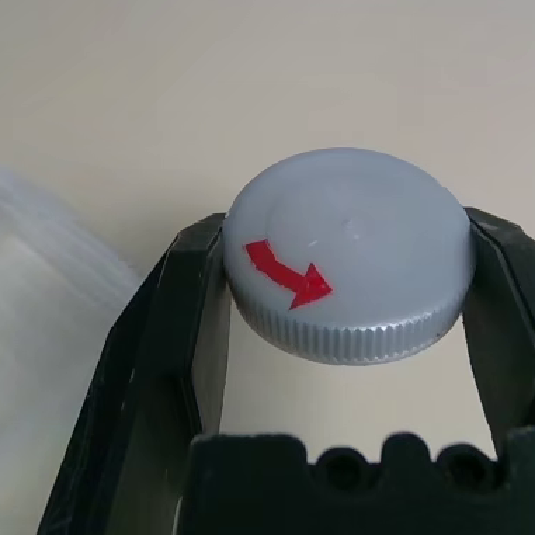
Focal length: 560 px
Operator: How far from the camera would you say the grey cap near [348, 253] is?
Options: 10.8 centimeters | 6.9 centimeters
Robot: 10.8 centimeters
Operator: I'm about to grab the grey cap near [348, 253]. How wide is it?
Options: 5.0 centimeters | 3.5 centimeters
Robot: 5.0 centimeters
